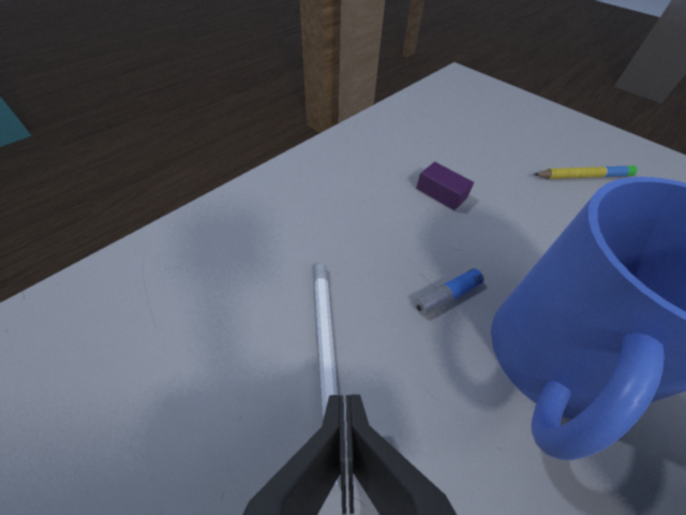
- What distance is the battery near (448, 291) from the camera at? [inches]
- I'd say 7.5 in.
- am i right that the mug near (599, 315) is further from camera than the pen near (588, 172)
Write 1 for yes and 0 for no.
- 0
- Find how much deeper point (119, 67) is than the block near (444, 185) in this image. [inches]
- 76.4 in, approximately.
